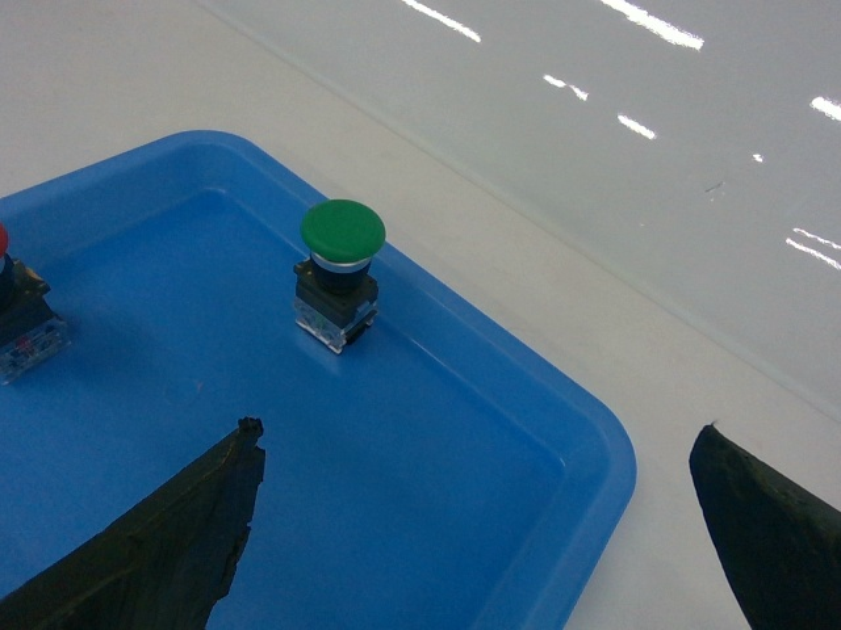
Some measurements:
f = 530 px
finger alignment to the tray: left 0 centimeters and down 13 centimeters
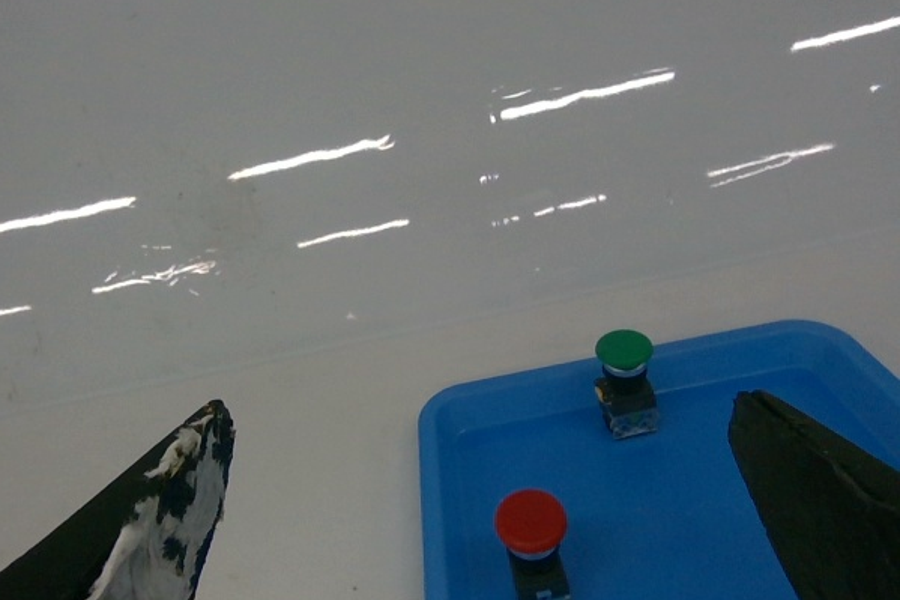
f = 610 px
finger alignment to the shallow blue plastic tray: right 14 centimeters and down 26 centimeters
